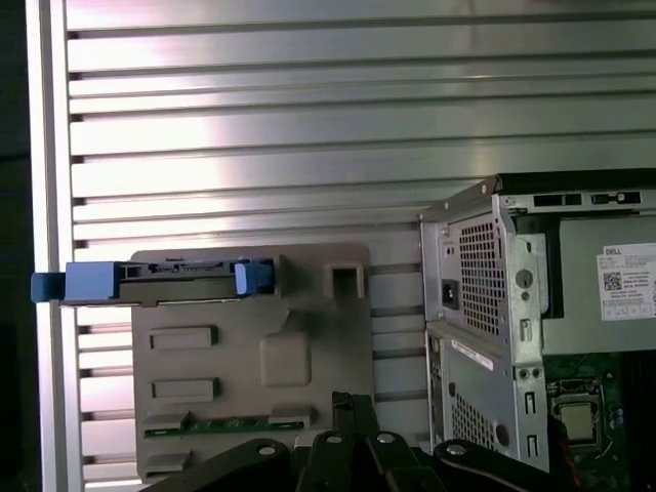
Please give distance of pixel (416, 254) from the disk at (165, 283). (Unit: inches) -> 9.3 in
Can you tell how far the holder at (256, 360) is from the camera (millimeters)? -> 368 mm
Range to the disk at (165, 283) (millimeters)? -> 223 mm
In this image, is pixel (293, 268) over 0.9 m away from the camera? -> no
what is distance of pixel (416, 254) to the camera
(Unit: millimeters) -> 384 mm
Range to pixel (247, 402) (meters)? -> 0.367 m
